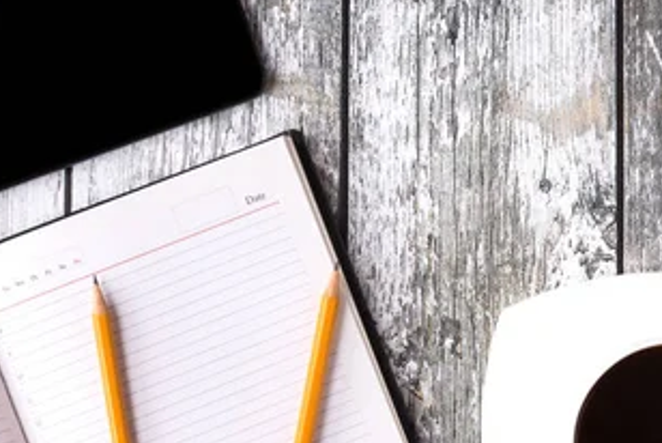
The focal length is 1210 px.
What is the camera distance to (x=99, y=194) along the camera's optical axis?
712 millimetres

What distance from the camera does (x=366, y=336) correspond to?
68 cm

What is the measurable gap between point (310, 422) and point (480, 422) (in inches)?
3.8

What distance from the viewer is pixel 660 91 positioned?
691 mm

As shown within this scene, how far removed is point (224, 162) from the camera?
27.3 inches

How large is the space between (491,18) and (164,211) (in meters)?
0.22

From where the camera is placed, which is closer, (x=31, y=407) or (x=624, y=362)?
(x=624, y=362)

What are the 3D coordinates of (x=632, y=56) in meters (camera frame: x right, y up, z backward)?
(0.18, 0.10, -0.69)

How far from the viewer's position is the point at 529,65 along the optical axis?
27.5 inches

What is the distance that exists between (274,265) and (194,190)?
2.4 inches

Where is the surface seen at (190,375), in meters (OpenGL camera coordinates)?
(-0.08, -0.09, -0.69)

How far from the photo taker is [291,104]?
2.32ft

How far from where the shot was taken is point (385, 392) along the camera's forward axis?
68 centimetres

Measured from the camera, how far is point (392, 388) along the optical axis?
2.26 feet

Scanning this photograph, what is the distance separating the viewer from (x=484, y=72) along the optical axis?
0.70m

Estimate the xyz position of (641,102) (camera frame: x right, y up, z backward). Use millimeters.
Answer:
(180, 69, -692)

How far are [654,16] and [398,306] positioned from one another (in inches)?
8.8

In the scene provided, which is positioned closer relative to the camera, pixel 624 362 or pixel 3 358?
pixel 624 362

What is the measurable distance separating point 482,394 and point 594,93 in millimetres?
186

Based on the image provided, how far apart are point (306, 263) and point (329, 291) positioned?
2cm
